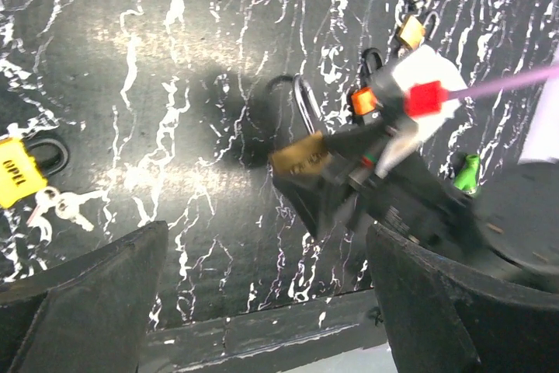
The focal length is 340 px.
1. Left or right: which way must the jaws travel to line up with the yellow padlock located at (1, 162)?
left
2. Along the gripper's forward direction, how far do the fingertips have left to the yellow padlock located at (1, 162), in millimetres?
94 millimetres
